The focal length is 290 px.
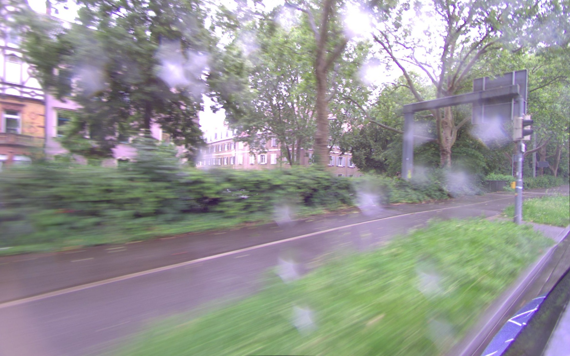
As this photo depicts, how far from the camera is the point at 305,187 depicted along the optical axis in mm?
8917

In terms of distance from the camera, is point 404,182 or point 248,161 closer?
point 404,182

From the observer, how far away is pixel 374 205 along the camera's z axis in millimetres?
10824

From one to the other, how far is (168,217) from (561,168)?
7277cm

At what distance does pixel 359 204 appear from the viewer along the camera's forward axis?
10.8 m

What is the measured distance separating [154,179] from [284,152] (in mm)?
31684

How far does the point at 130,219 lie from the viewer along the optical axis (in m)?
5.60

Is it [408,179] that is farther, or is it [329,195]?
[408,179]

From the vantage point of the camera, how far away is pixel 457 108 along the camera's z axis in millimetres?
21303

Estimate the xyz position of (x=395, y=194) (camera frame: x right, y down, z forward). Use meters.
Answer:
(4.62, 0.77, 11.93)

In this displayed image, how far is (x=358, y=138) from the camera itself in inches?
1360

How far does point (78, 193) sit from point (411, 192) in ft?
43.8

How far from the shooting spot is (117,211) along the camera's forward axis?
5421mm

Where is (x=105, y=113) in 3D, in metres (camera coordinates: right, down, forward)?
(-9.53, -3.19, 16.00)

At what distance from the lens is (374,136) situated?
1615 inches

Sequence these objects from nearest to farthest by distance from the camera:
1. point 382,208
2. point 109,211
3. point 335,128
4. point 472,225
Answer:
point 109,211
point 472,225
point 382,208
point 335,128

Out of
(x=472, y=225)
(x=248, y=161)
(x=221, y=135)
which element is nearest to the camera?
(x=472, y=225)

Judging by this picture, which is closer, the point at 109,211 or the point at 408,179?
the point at 109,211

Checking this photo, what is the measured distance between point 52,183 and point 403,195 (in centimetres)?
1288

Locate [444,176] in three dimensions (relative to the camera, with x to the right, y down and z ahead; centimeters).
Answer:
(896, 10, 1617)

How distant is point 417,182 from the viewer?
14.4 m

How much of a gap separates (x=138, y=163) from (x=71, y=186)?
1.24 m

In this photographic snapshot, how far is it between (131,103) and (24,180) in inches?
532
